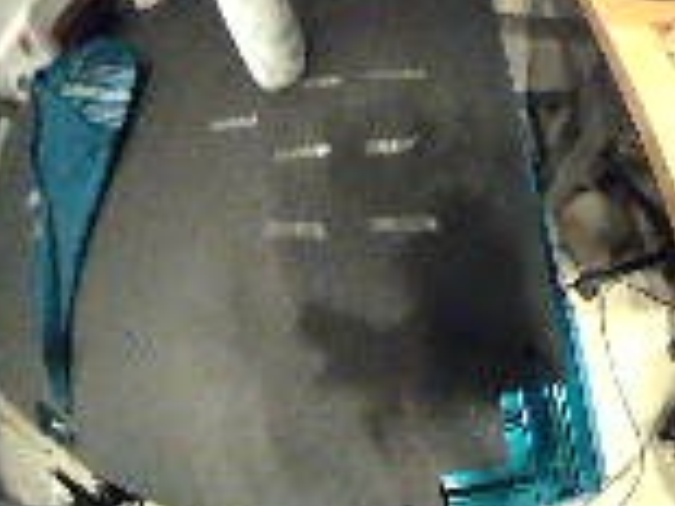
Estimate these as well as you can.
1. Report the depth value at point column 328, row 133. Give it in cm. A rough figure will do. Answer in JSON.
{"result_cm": 26}
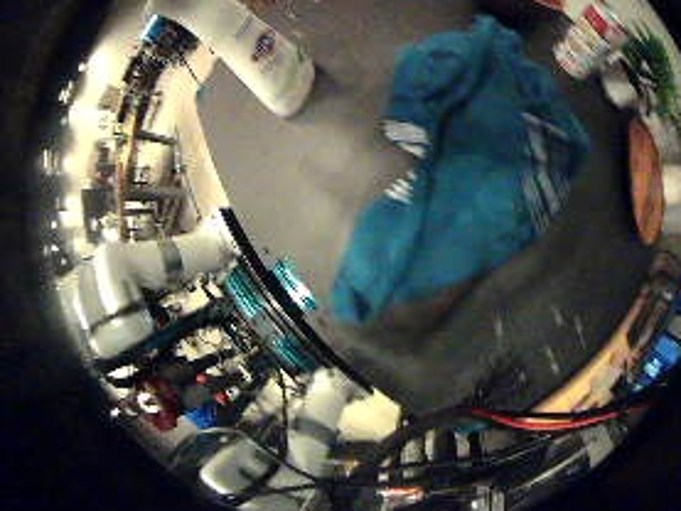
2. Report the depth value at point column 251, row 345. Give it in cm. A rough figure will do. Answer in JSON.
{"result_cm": 56}
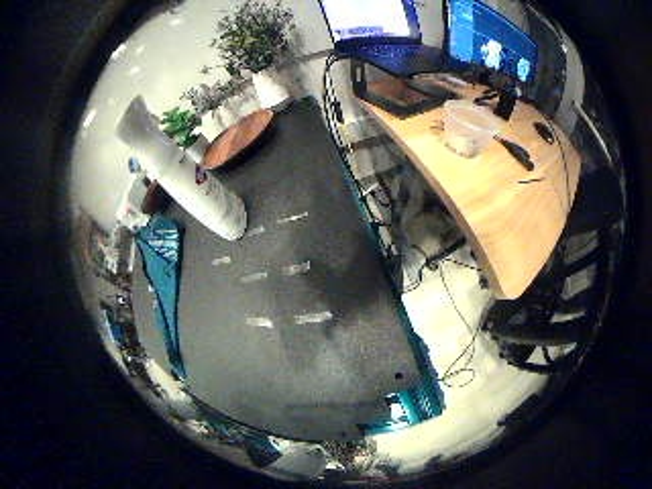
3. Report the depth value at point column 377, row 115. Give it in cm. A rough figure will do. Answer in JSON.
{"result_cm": 36}
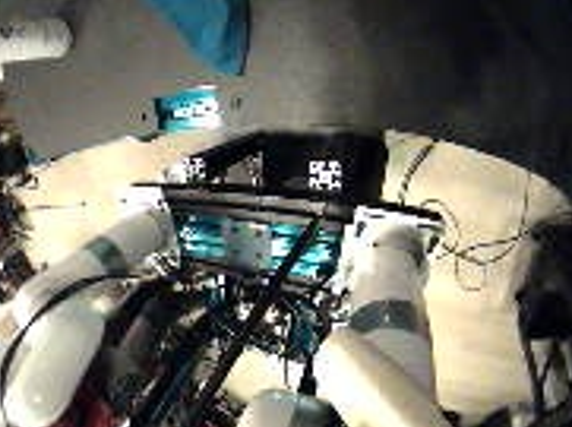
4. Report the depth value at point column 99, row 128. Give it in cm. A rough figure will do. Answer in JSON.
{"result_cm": 31}
